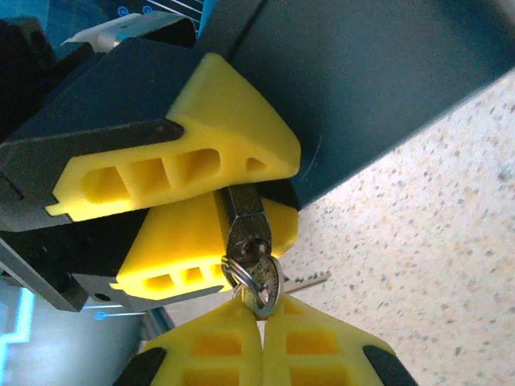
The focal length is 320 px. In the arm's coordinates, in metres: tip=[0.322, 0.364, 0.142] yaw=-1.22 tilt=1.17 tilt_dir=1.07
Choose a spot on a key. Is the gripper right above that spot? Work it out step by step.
Key: pixel (259, 283)
Spot straight below the gripper: (473, 303)
Error right in the image: about 0.013 m (measured parallel to the ground, though from here the point appears left of the landing spot)
Error up in the image: about 0.008 m
Image right, in the arm's axes = (cos(yaw), sin(yaw)) = (cos(-1.22), sin(-1.22)) = (0.344, -0.939)
Image up, in the arm's axes = (-sin(yaw), cos(yaw)) = (0.939, 0.344)
Move = error right * image right + error up * image up = 0.013 * (0.344, -0.939) + 0.008 * (0.939, 0.344) = (0.012, -0.009) m
New position = tip + move = (0.322, 0.364) + (0.012, -0.009) = (0.334, 0.355) m
Distance to move = sqrt(0.012^2 + (-0.009)^2) = 0.015 m
Lined up (within 0.02 m)? 0.015 < 0.02, so yes
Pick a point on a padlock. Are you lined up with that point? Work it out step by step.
Padlock: pixel (245, 227)
Spot straight below the gripper: (473, 303)
Error right in the image: about 0.012 m (measured parallel to the ground, though from here the point appears left of the landing spot)
Error up in the image: about 0.022 m
Image right, in the arm's axes = (cos(yaw), sin(yaw)) = (cos(-1.22), sin(-1.22)) = (0.344, -0.939)
Image up, in the arm's axes = (-sin(yaw), cos(yaw)) = (0.939, 0.344)
Move = error right * image right + error up * image up = 0.012 * (0.344, -0.939) + 0.022 * (0.939, 0.344) = (0.025, -0.004) m
New position = tip + move = (0.322, 0.364) + (0.025, -0.004) = (0.347, 0.360) m
Distance to move = sqrt(0.025^2 + (-0.004)^2) = 0.025 m
Lined up (within 0.02 m)? 0.025 >= 0.02, so no
